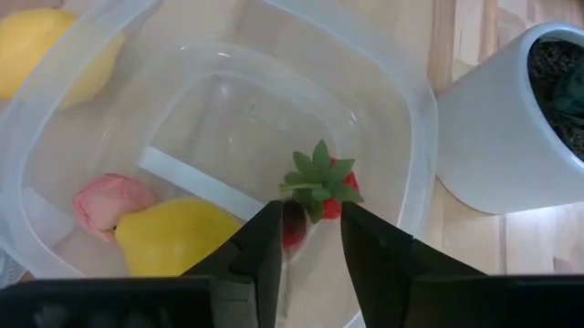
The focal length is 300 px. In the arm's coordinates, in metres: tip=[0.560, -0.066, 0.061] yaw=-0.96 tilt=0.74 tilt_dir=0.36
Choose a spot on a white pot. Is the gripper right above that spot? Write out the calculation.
White pot: pixel (511, 128)
Going straight down, the gripper lands at: (296, 226)
Gap right in the image: about 0.102 m
Gap up in the image: about 0.047 m
Image right, in the arm's axes = (cos(yaw), sin(yaw)) = (cos(-0.96), sin(-0.96)) = (0.574, -0.819)
Image up, in the arm's axes = (-sin(yaw), cos(yaw)) = (0.819, 0.574)
Move = gap right * image right + gap up * image up = 0.102 * (0.574, -0.819) + 0.047 * (0.819, 0.574) = (0.097, -0.057) m
New position = tip + move = (0.560, -0.066) + (0.097, -0.057) = (0.657, -0.123) m
Distance to move = sqrt(0.097^2 + (-0.057)^2) = 0.113 m
Lined up (within 0.02 m)? 0.113 >= 0.02, so no
